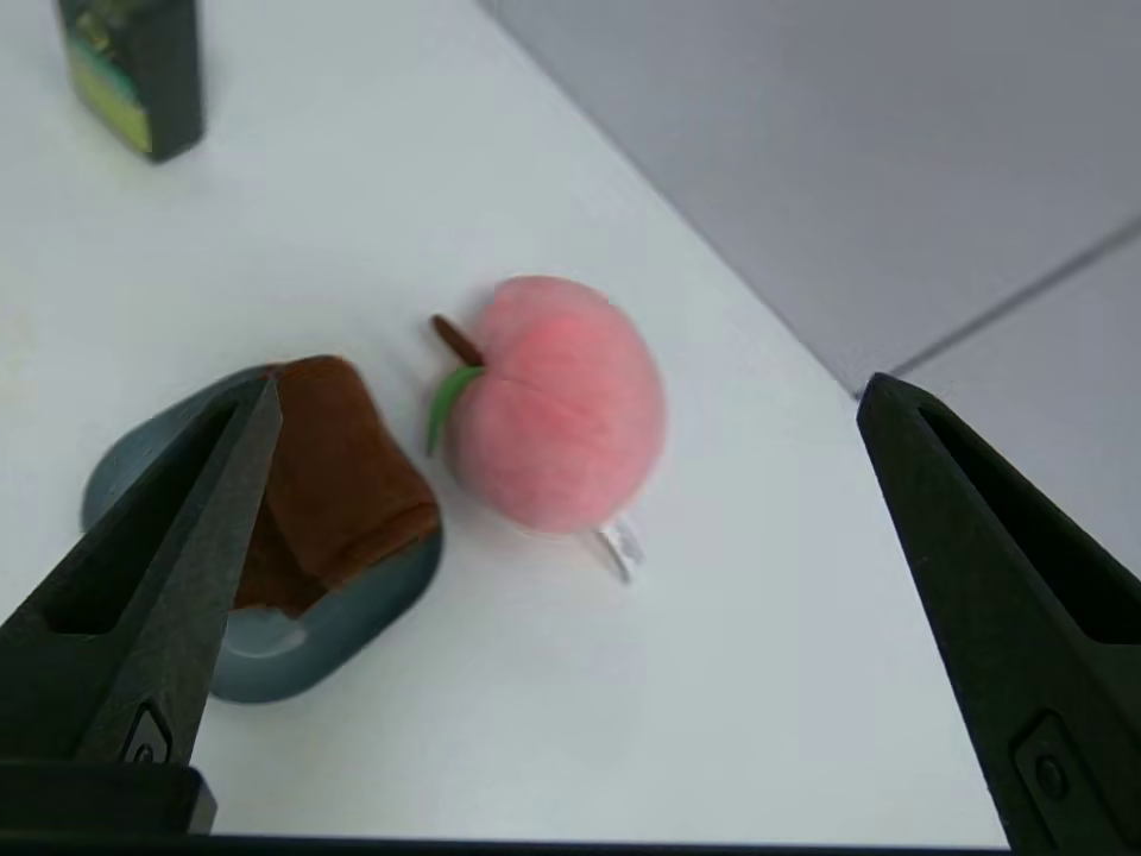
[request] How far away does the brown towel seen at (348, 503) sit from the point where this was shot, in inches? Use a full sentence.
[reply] From where the picture was taken, the brown towel seen at (348, 503) is about 11.5 inches away.
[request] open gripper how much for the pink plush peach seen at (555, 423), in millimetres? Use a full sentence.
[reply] The physical width of the pink plush peach seen at (555, 423) comes out to 90 millimetres.
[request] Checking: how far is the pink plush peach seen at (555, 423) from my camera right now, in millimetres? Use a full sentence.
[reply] The distance from the camera to the pink plush peach seen at (555, 423) is 327 millimetres.
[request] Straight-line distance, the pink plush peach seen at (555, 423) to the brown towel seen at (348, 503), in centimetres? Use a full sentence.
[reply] Measured point to point, the pink plush peach seen at (555, 423) and the brown towel seen at (348, 503) are 9.3 centimetres apart.
